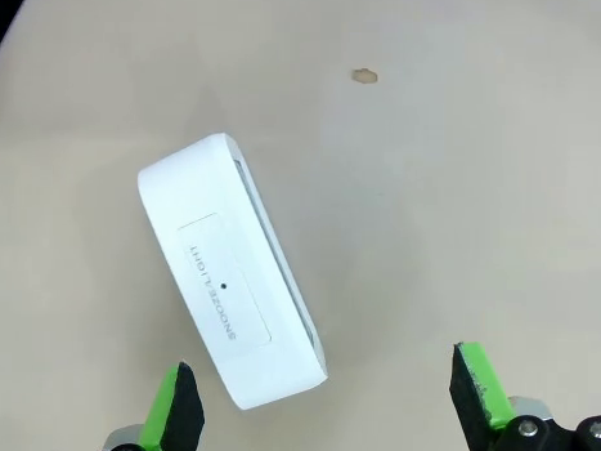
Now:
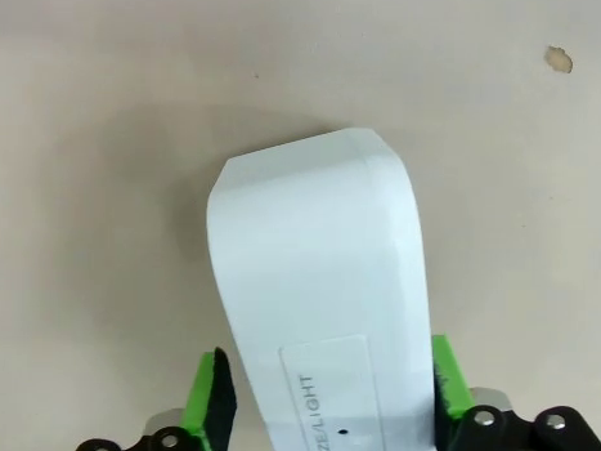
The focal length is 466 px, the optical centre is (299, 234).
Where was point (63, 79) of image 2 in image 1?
[75, 150]
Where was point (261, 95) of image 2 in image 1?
[180, 141]
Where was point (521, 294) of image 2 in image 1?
[393, 243]
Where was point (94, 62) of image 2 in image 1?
[91, 138]
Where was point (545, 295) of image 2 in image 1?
[415, 243]
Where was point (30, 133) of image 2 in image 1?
[59, 182]
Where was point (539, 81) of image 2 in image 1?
[353, 93]
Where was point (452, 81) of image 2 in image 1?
[290, 109]
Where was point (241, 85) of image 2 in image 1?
[168, 138]
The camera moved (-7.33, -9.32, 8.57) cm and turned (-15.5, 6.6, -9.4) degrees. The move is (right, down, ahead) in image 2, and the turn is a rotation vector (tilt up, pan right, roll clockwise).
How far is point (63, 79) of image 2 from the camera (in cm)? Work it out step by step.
Match in image 1: (75, 150)
Lens distortion: too large to triangulate
Depth ≈ 14.1 cm
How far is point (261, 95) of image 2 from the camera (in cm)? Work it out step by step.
Match in image 1: (180, 141)
Lens distortion: small
With the camera's turn undone = (180, 141) rotated by (15.5, -6.6, 9.4) degrees = (135, -34)
Shift in y = -34 − 95 = -129 px
Pixels from centre = -34 − 234 = -268 px
Depth = (focal length × move down − pixels from centre × move ahead) ÷ shift = (466 × (-9.32) − (-268) × 8.57) ÷ (-129) = (-4343.12 − (-2296.76)) ÷ (-129) = -2046.36 ÷ (-129) = 15.9 cm
